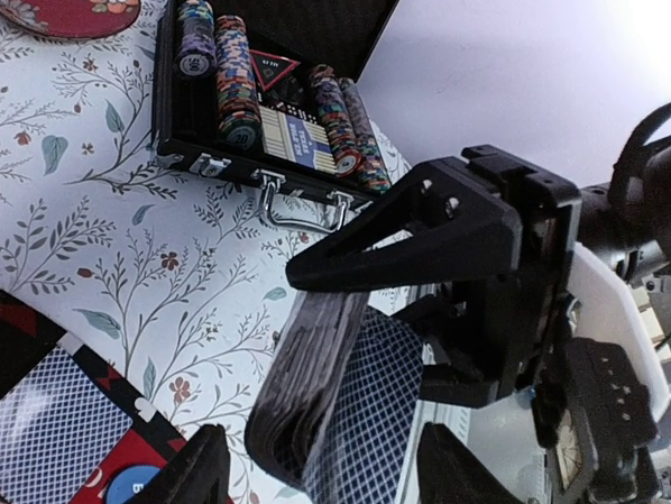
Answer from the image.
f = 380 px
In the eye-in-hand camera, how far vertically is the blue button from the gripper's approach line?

10.0 centimeters down.

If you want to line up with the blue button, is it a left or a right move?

Left.

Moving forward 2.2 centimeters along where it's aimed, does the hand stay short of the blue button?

Yes.

